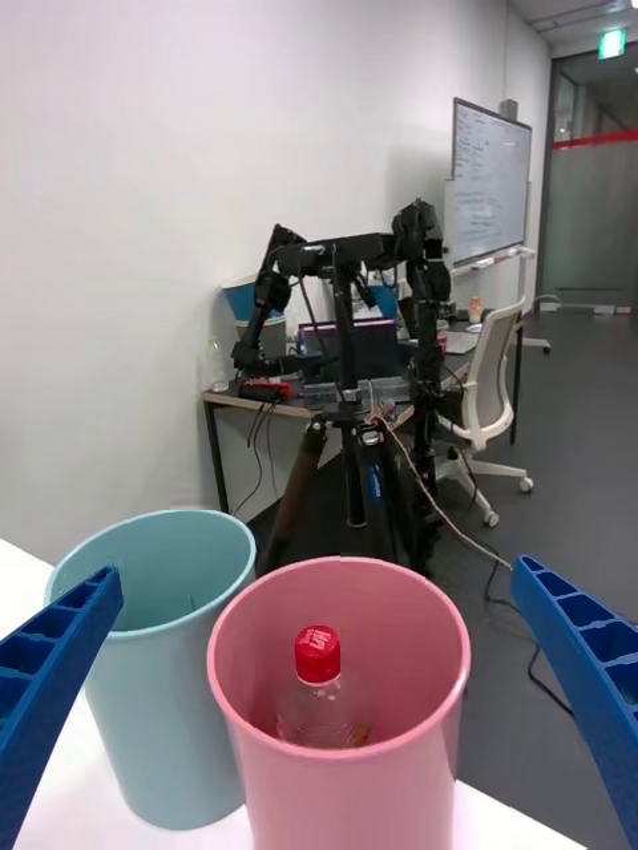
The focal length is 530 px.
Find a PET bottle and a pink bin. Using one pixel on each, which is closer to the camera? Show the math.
PET bottle: pixel (315, 697), depth ~ 34.3 cm
Pink bin: pixel (338, 763), depth ~ 25.7 cm
Compare the depths: 25.7 < 34.3
Closer to the camera: pink bin
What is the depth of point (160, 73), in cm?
163.7
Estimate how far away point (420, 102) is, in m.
3.09
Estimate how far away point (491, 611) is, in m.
1.76
